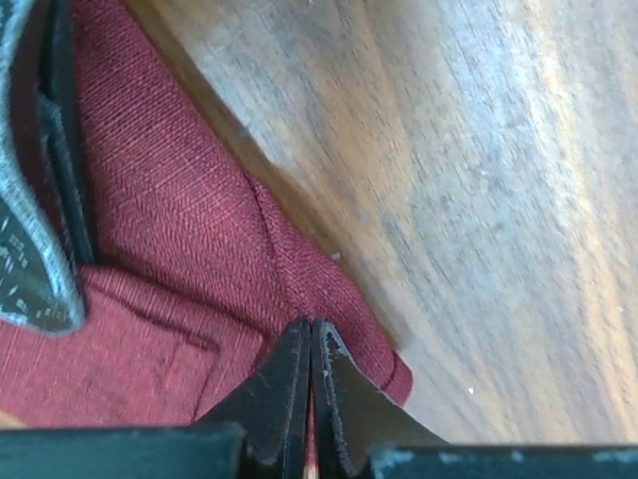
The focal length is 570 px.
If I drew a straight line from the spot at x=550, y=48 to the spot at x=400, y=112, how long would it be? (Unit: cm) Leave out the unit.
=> 3.9
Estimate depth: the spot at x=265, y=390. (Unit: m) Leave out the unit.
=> 0.095
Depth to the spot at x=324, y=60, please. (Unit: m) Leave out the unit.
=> 0.141
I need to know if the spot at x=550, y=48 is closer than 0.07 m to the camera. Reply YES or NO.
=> NO
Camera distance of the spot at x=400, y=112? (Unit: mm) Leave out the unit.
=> 145
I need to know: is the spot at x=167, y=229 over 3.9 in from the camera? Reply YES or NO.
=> YES
